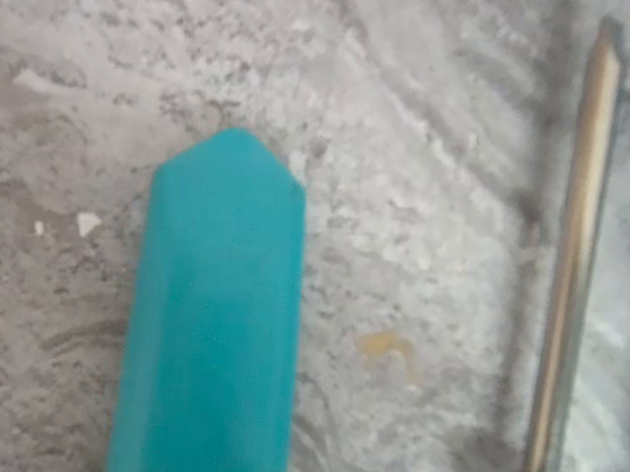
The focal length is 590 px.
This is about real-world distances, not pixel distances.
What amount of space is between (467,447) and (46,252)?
0.076m

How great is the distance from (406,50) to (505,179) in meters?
0.026

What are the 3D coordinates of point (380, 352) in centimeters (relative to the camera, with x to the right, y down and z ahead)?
(1.0, 1.8, 10.1)

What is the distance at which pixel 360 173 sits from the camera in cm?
9.9

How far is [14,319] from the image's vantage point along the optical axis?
0.084 meters

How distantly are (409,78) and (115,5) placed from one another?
0.048 m

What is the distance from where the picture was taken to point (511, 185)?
0.350 feet

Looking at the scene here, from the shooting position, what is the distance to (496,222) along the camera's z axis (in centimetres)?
10.6

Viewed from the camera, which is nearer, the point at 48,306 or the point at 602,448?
the point at 48,306

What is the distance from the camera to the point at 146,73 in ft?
0.293

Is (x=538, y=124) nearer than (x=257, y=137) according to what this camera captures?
No

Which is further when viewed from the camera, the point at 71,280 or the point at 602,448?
the point at 602,448

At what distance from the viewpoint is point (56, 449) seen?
87 mm

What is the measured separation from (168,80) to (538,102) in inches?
2.35

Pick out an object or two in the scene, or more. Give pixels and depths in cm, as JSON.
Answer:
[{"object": "teal cutter", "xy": [204, 382], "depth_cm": 8.0}]

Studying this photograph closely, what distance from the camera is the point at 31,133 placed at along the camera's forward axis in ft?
0.278

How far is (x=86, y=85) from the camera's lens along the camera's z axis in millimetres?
87

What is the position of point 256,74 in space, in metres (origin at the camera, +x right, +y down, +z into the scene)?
(-0.010, -0.024, 0.094)
